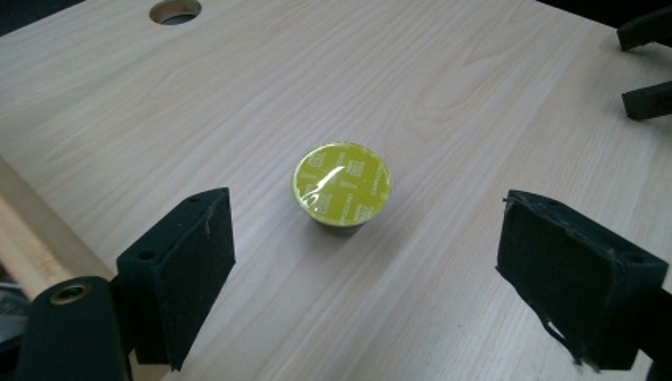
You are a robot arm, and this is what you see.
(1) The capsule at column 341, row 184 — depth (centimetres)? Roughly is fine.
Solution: 18 cm.
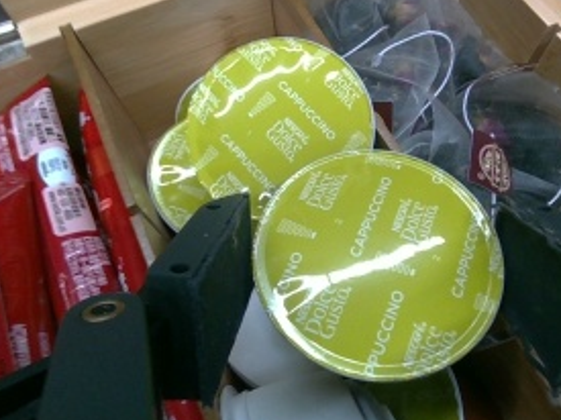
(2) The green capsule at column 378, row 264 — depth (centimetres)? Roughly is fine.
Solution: 8 cm.
